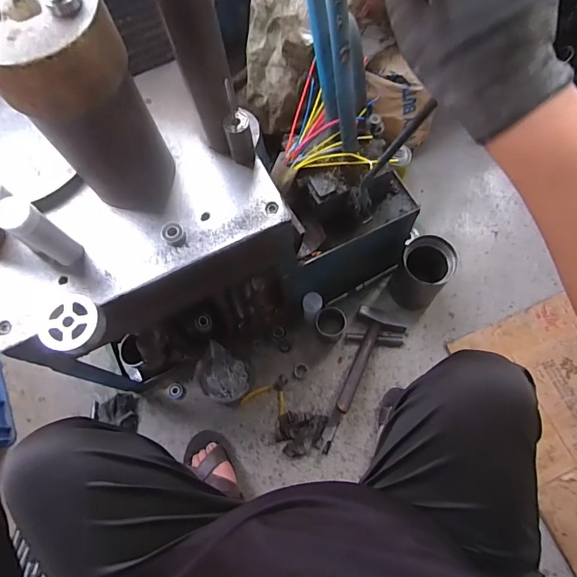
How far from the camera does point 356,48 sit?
623 mm

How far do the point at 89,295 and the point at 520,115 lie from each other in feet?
1.842

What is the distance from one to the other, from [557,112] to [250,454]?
0.860 metres

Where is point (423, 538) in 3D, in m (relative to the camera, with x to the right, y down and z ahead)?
(0.137, 0.254, 0.385)

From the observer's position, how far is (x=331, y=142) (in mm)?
727

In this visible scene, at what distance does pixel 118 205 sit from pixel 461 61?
0.527 meters

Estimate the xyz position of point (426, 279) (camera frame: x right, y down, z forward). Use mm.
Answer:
(346, -22, 987)

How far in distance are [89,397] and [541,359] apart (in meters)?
1.099

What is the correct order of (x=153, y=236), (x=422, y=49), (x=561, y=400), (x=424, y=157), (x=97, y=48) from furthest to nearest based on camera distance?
1. (x=424, y=157)
2. (x=561, y=400)
3. (x=153, y=236)
4. (x=97, y=48)
5. (x=422, y=49)

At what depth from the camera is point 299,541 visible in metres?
0.359

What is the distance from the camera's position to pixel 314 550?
0.343 meters

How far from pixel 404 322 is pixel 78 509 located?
76.8 centimetres

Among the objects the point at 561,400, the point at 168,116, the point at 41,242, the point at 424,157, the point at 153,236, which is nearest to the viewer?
the point at 41,242

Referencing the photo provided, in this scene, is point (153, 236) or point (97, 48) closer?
point (97, 48)

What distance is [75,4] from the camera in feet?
1.411

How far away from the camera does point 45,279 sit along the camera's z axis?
61.2cm

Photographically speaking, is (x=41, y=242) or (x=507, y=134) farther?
(x=41, y=242)

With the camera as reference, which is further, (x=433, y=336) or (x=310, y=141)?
(x=433, y=336)

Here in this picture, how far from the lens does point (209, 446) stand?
890 mm

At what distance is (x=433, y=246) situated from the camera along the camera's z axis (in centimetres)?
91.1

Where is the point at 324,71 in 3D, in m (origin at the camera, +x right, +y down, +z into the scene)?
(0.054, -0.317, 0.610)

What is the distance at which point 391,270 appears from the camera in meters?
1.025

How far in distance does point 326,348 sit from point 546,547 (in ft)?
2.094
